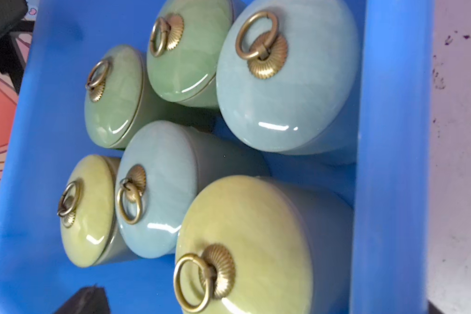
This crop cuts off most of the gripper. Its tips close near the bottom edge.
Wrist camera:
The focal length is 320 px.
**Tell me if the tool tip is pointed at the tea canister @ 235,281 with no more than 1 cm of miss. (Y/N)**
N

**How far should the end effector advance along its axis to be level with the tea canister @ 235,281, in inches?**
1.1 in

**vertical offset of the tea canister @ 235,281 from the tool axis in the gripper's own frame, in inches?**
down by 1.0 in

